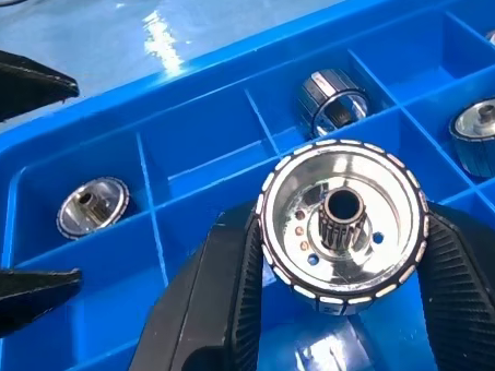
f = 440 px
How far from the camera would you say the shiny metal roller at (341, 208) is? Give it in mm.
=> 90
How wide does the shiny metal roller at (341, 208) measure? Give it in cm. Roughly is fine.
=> 3
